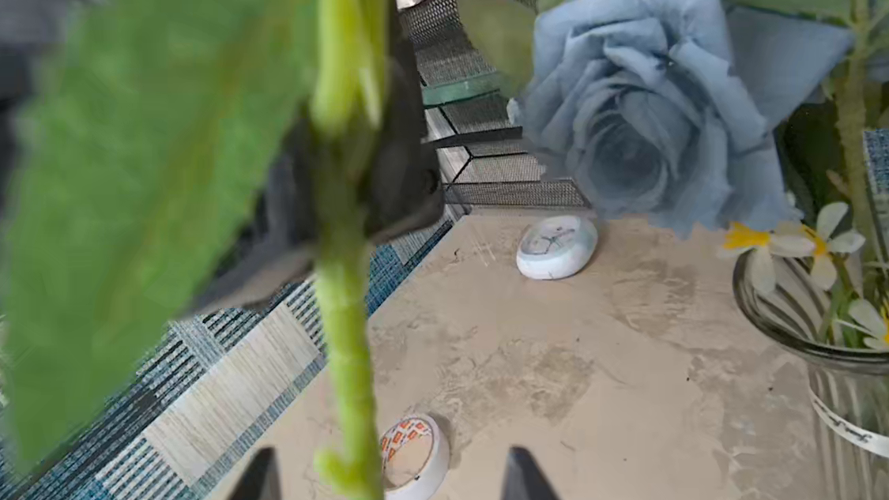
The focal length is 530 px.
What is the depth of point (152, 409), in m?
0.76
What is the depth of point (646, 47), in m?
0.17
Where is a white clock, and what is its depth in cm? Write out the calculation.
Location: (555, 252)
Edges: (518, 247), (595, 247)
Apparent size = 595 - 518 = 77 px
True size: about 10.2 cm
Depth = focal length * true size / apparent size = 530 * 10.2 / 77 = 70.2 cm
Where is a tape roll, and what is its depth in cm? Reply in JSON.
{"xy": [412, 430], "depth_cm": 58.5}
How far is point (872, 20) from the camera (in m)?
0.15
